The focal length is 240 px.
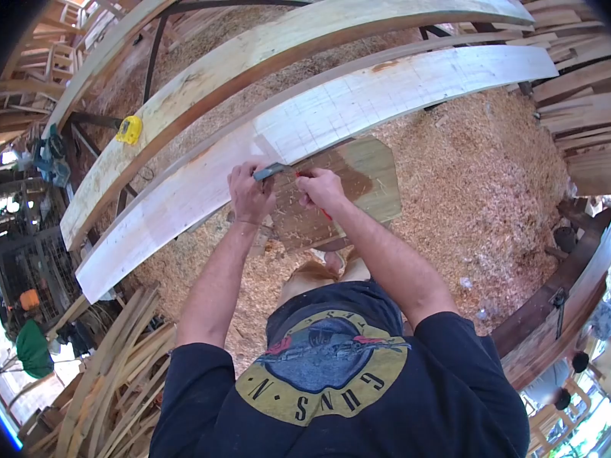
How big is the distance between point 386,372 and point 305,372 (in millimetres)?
95

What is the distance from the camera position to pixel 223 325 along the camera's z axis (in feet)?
1.152

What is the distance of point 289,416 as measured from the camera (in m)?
0.181

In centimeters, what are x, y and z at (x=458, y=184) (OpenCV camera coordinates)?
(91.5, -28.3, 118.5)

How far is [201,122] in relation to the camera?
4.032 ft

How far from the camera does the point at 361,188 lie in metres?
0.695

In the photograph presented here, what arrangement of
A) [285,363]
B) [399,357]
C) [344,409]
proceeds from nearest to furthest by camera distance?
[344,409] → [399,357] → [285,363]

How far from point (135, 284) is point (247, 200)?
1.751 meters

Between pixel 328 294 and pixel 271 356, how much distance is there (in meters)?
0.317

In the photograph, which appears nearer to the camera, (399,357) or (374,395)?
(374,395)

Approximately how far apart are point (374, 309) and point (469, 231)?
107.1 centimetres

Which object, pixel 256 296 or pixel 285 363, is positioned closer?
pixel 285 363

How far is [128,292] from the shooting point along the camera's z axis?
1.547m

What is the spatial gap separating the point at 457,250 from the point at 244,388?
1.430 meters

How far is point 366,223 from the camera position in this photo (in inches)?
16.15

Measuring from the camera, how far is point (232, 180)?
1.526 ft

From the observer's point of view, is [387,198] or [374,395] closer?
[374,395]

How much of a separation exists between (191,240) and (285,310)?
3.770ft

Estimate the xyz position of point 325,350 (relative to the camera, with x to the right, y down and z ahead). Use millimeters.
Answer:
(25, 161, 283)

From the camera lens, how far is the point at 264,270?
145.1 centimetres

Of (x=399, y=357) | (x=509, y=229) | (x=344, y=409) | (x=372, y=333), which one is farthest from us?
(x=509, y=229)

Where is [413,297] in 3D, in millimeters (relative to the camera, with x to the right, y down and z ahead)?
(168, 105, 326)

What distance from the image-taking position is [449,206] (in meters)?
1.209
